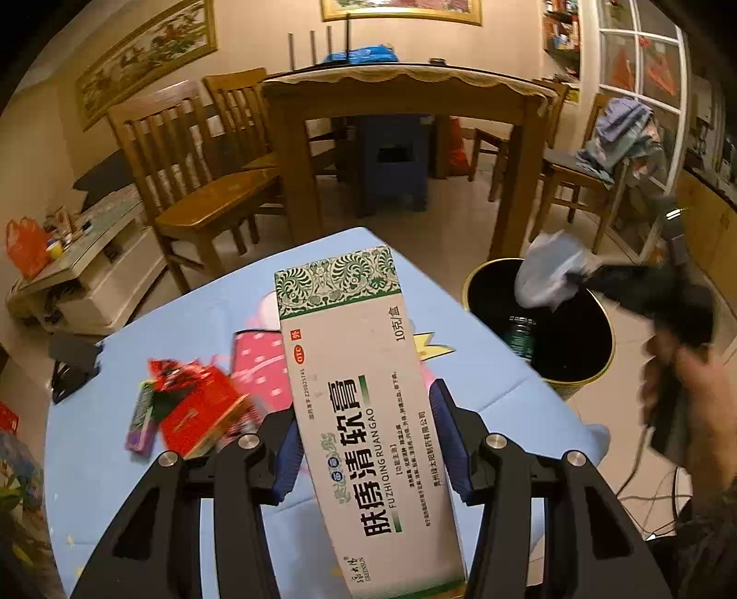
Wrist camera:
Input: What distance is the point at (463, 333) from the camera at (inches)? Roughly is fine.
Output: 11
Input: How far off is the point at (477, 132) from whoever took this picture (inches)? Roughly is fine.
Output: 60
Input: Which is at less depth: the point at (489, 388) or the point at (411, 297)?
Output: point at (489, 388)
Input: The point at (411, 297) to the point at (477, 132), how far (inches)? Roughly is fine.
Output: 74
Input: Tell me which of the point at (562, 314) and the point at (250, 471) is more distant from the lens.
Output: point at (562, 314)
